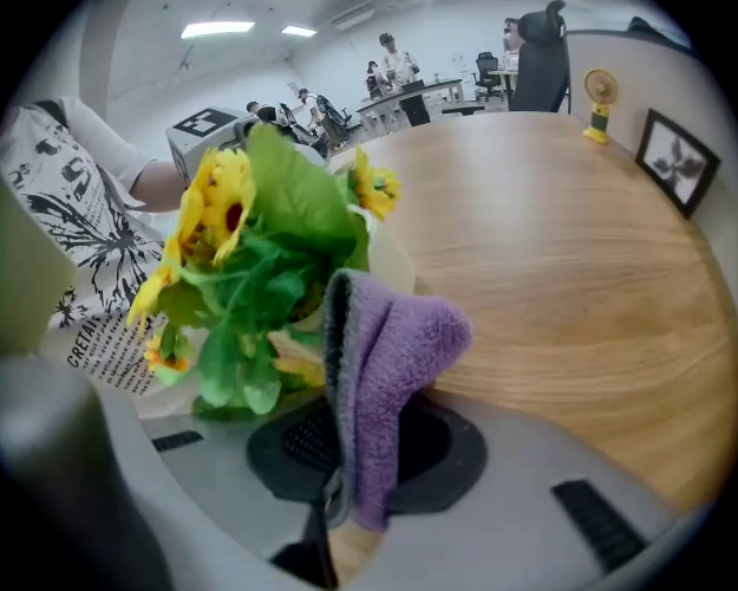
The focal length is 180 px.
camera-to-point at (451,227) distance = 0.179 m
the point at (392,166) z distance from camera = 0.309 m
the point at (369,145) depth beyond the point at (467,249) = 0.282 m
